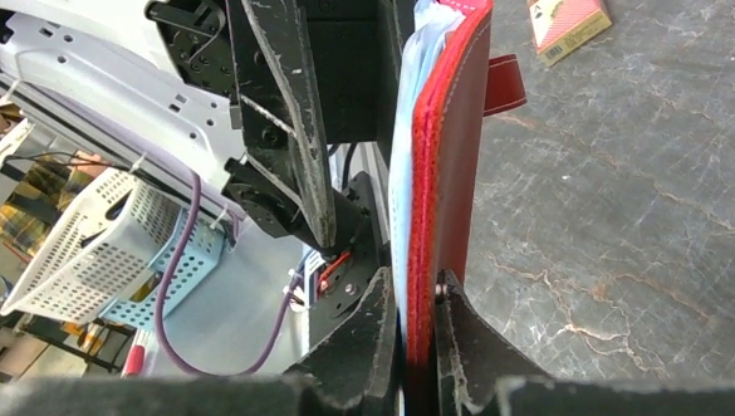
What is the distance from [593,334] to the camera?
0.971 ft

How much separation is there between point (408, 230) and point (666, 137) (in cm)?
31.0

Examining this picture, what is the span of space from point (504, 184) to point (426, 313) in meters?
0.358

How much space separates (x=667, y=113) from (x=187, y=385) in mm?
383

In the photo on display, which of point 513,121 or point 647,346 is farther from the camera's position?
point 513,121

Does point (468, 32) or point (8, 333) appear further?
point (8, 333)

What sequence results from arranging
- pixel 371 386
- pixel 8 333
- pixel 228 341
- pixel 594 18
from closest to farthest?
1. pixel 371 386
2. pixel 594 18
3. pixel 228 341
4. pixel 8 333

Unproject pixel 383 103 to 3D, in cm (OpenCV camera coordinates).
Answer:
(0.6, -3.9, 20.2)

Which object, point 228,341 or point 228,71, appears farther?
point 228,341

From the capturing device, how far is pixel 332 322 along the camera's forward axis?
0.506 m

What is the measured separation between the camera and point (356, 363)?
8.3cm

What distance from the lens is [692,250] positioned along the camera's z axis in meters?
0.277

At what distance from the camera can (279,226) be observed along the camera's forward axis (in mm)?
506

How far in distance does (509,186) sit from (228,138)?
24.3 centimetres

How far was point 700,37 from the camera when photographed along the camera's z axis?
0.361m

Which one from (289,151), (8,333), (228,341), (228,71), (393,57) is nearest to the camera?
(393,57)

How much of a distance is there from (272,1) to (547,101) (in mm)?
345

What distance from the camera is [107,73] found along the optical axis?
44.7 centimetres

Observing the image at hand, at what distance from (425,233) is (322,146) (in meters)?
0.079

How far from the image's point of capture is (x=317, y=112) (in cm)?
16.7

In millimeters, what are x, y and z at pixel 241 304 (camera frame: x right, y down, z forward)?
(-159, 124, 714)

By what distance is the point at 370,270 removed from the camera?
0.500 m

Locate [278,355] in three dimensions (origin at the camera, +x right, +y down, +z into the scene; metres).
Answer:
(-0.090, 0.150, 0.563)
